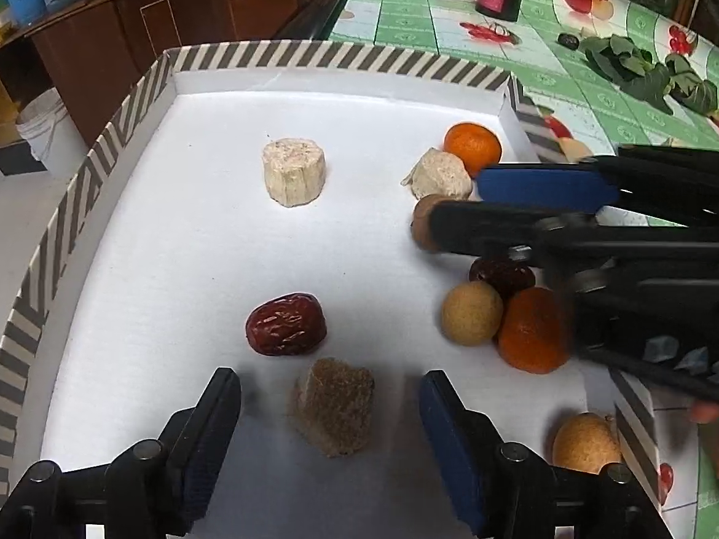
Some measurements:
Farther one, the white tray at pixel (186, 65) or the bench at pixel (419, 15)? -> bench
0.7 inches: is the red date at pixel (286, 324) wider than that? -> Yes.
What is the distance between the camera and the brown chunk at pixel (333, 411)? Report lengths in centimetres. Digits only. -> 11
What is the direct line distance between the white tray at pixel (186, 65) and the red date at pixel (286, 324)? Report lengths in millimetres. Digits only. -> 188
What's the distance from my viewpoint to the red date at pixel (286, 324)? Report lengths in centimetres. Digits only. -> 13
